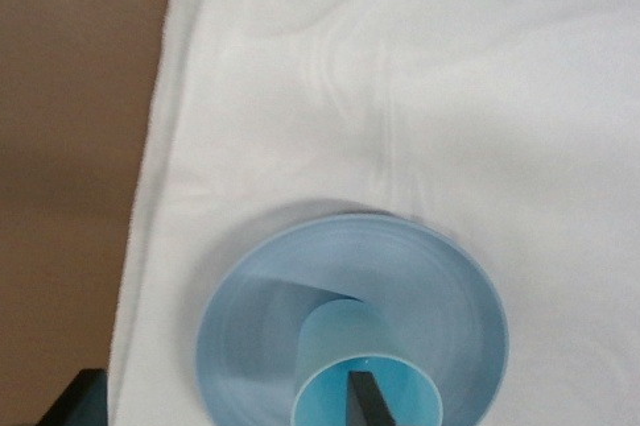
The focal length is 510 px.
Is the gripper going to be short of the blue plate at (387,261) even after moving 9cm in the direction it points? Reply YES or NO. YES
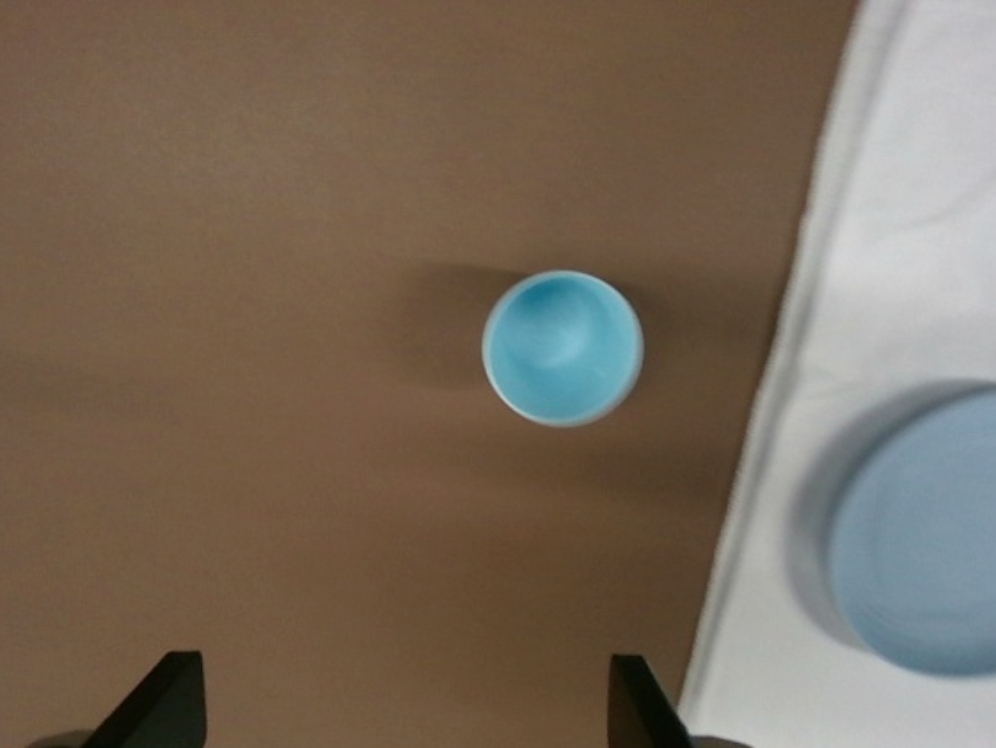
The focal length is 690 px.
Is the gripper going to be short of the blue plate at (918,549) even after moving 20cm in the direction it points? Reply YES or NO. YES
